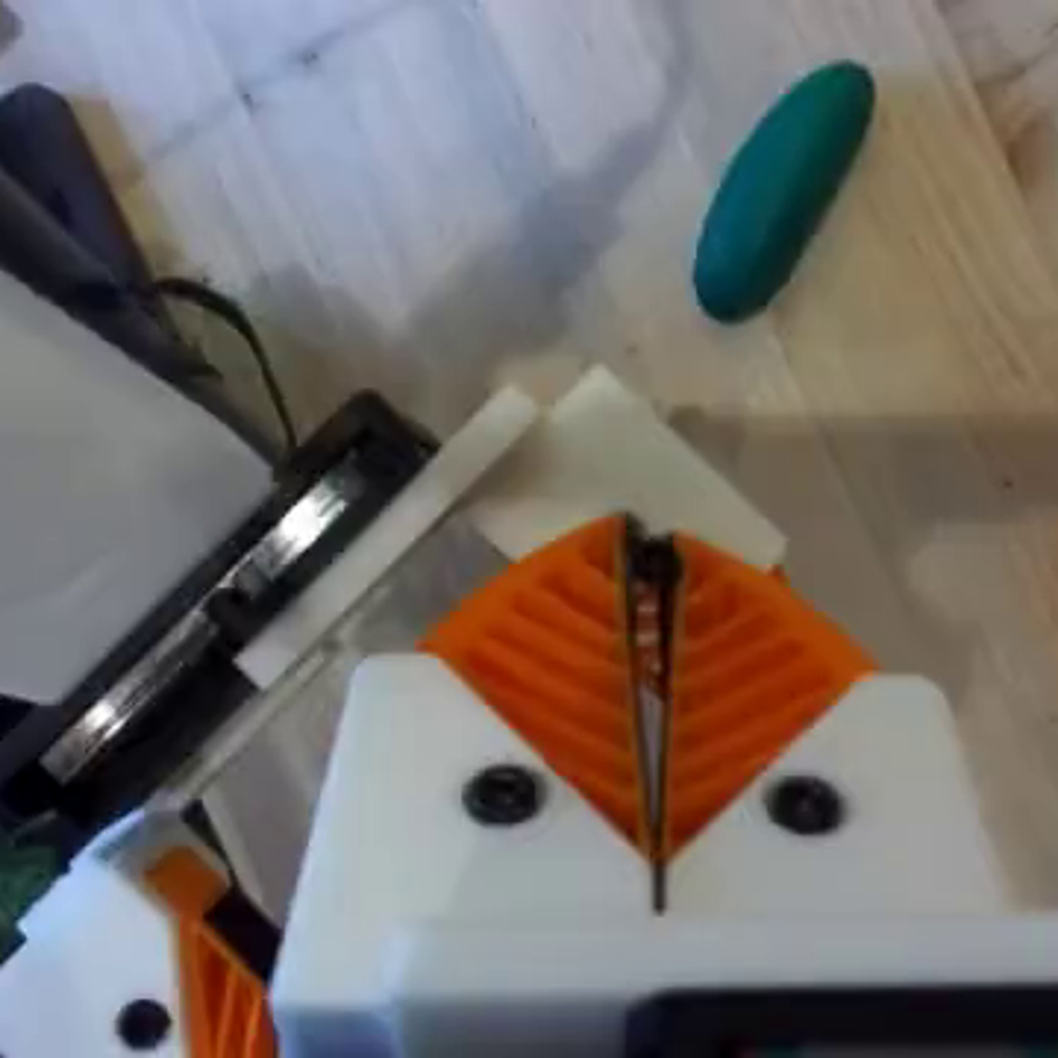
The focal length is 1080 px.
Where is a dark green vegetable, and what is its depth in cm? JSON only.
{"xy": [792, 163], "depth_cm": 33.4}
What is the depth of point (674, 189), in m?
0.37
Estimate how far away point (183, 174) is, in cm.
38.5
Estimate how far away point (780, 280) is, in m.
0.35
